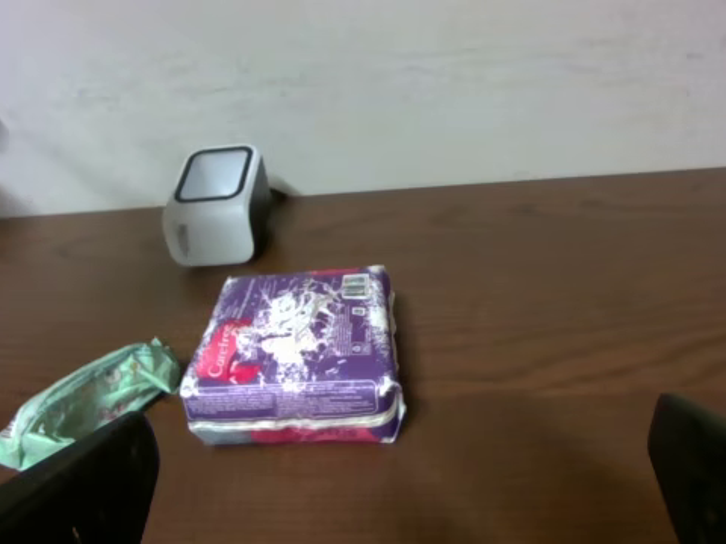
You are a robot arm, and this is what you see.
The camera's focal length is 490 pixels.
Work out how far point x=449, y=405 is from the camera's viewpoint.
~313 millimeters
Work out how far point x=623, y=443 is from the camera's viewpoint.
~270 millimeters
Work out how far point x=389, y=65 is from the camera's viewpoint.
~527 millimeters
